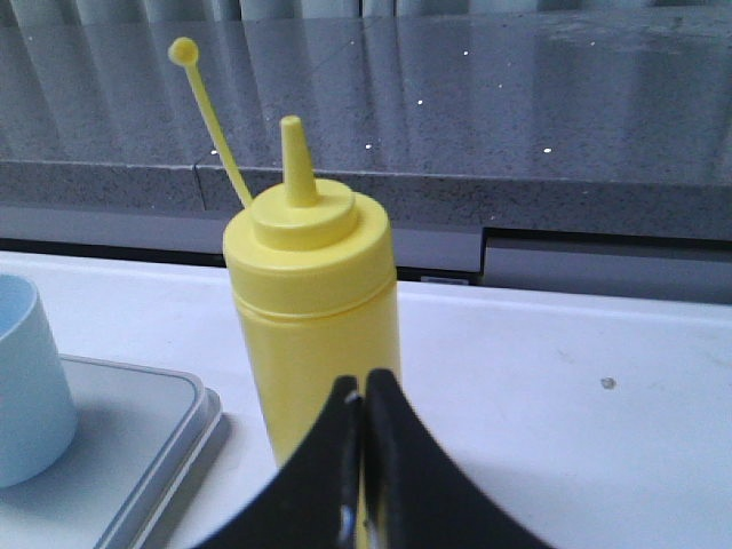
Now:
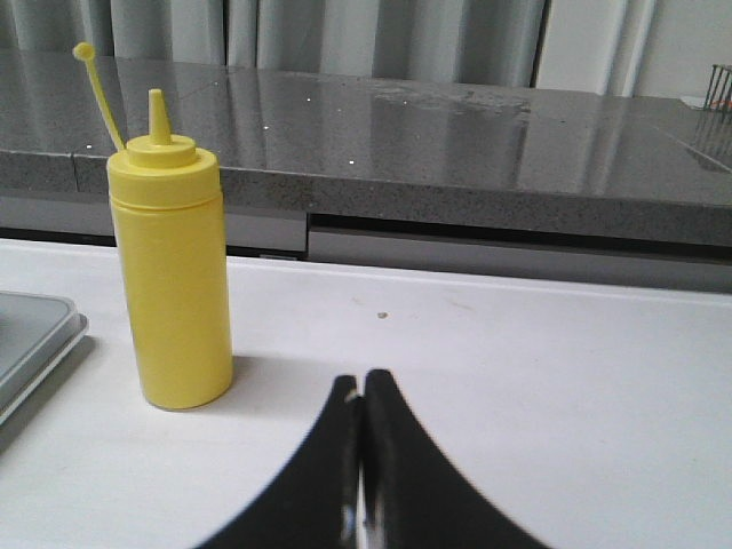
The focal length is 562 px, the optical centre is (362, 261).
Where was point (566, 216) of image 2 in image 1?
out of view
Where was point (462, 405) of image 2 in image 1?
out of view
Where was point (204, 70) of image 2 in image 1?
[337, 26]
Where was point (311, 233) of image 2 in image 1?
[489, 250]
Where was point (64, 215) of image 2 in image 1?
[193, 232]
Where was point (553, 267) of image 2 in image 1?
out of view
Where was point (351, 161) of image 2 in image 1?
[547, 149]
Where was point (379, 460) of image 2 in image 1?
on the gripper
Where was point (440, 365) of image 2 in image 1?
[725, 488]
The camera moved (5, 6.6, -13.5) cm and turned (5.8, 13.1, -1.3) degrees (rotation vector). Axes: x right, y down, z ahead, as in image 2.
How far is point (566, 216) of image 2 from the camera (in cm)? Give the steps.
In image 1: out of view, so can't triangulate
Depth by eye ≈ 53.6 cm
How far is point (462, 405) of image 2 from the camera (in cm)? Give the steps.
In image 1: out of view, so can't triangulate
Depth by eye ≈ 39.8 cm
